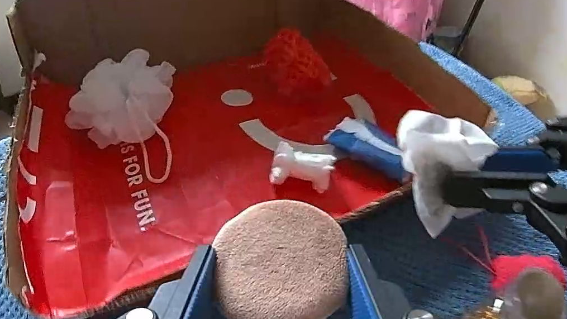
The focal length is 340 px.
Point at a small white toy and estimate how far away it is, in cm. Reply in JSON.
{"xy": [304, 165], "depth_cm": 25.0}
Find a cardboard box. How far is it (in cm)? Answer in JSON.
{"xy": [195, 9], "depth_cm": 32.9}
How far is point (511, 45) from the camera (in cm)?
84.3
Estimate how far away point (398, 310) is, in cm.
8.1
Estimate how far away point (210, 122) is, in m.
0.31
